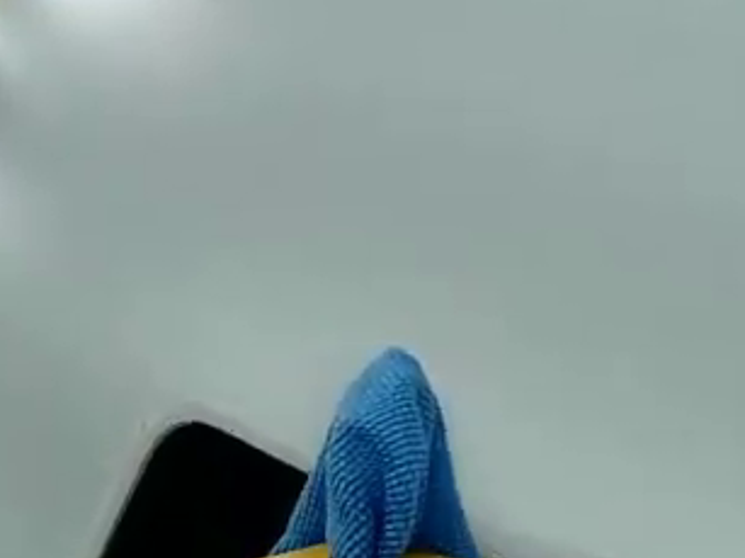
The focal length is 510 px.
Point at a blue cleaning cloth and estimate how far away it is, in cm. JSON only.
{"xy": [382, 496], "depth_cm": 9.9}
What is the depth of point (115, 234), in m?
0.203
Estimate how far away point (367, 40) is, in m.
0.219
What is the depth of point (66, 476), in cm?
16.4
